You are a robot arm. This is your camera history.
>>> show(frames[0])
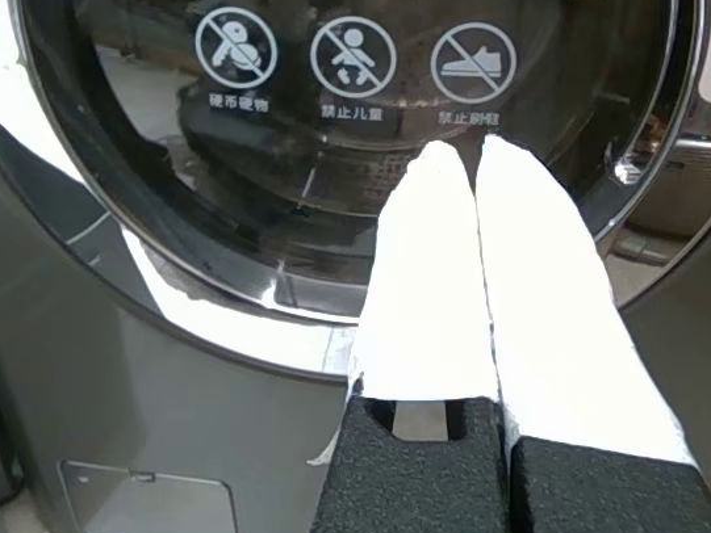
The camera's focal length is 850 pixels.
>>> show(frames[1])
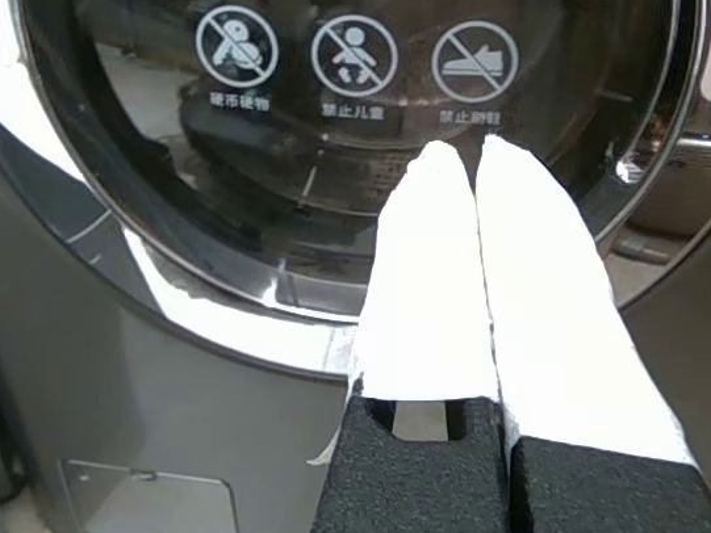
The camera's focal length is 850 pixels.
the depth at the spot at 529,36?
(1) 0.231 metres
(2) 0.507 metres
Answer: 2
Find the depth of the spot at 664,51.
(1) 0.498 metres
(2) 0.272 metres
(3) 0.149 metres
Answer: 1
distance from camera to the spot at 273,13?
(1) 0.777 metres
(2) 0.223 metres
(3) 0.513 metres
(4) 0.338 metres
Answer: 3
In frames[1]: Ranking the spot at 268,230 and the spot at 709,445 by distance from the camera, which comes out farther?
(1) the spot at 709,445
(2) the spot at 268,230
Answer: 1
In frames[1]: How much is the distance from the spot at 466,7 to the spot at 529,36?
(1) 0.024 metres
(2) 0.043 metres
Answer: 2
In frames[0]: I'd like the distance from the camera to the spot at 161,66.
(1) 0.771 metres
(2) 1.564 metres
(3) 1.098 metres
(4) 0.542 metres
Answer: 4
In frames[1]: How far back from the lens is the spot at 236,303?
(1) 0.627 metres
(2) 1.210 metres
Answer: 1
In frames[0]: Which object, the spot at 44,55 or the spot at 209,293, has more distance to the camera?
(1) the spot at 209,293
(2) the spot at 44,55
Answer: 1
